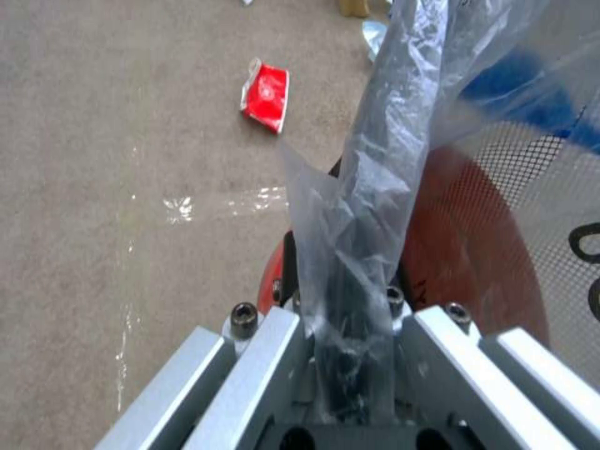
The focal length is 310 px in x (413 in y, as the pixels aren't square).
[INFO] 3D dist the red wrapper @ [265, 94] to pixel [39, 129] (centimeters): 44.5
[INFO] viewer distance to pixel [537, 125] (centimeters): 17.0
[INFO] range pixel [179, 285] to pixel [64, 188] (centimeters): 25.8
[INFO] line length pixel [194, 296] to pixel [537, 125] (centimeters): 47.5
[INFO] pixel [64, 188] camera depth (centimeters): 54.3
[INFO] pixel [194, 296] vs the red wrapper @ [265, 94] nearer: pixel [194, 296]
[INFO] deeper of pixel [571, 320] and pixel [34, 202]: pixel [34, 202]
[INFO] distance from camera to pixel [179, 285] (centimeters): 50.9
